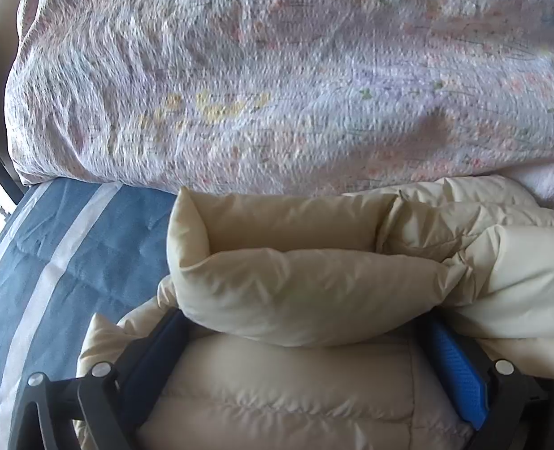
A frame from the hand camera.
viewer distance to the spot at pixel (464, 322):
8.0 cm.
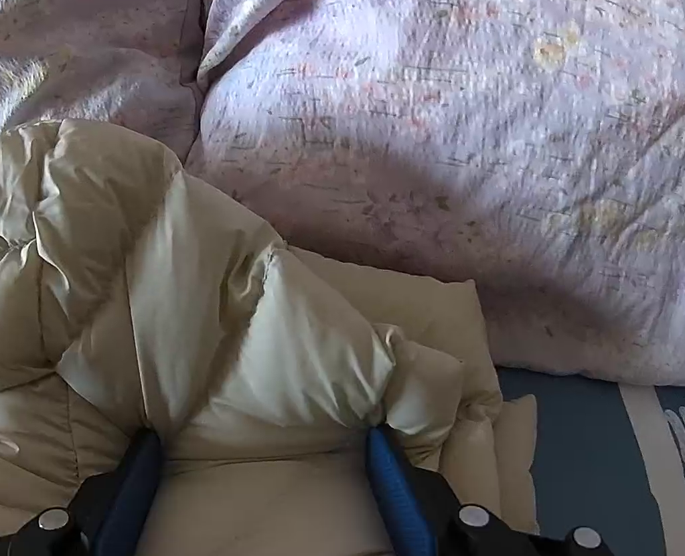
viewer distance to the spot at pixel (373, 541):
8.2 cm.
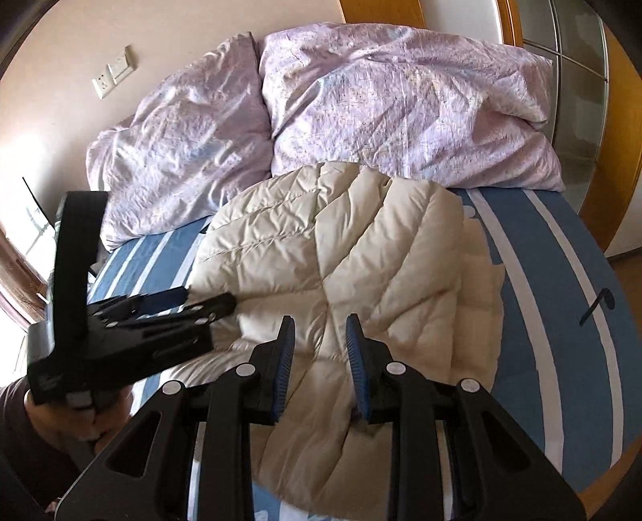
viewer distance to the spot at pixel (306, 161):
40.4 cm.
